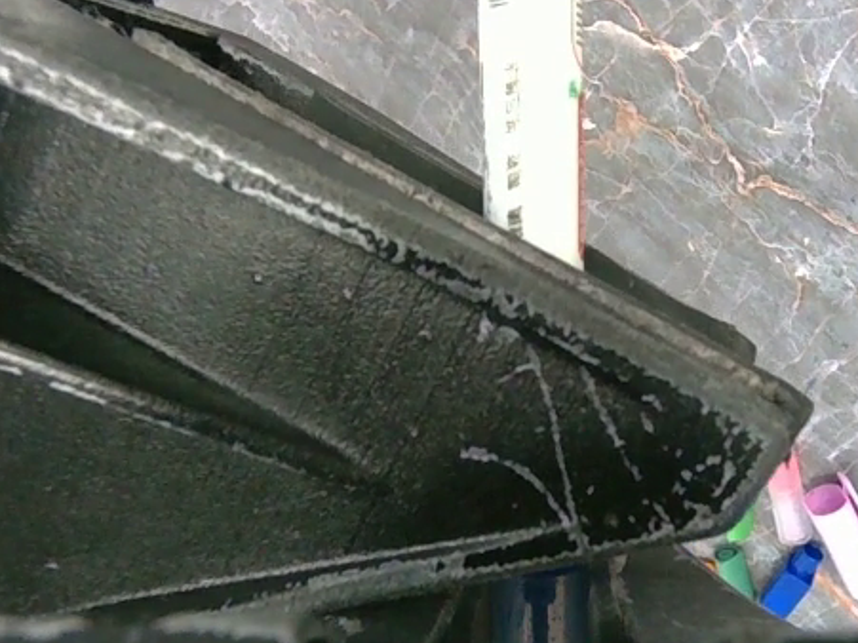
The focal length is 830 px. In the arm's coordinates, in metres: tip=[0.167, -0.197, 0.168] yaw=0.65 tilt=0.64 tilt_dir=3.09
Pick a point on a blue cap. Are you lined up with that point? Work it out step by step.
Blue cap: pixel (790, 588)
Going straight down, the gripper lands at: (779, 217)
Gap right in the image ~ 0.026 m
Gap up in the image ~ -0.141 m
Image right, in the arm's axes = (cos(yaw), sin(yaw)) = (cos(0.65), sin(0.65)) = (0.796, 0.605)
Image up, in the arm's axes = (-sin(yaw), cos(yaw)) = (-0.605, 0.796)
Move = gap right * image right + gap up * image up = 0.026 * (0.796, 0.605) + (-0.141) * (-0.605, 0.796) = (0.106, -0.097) m
Target = tip + move = (0.167, -0.197) + (0.106, -0.097) = (0.273, -0.294) m
Distance to move = sqrt(0.106**2 + (-0.097)**2) = 0.144 m
Lined up (within 0.02 m)? 0.144 >= 0.02, so no
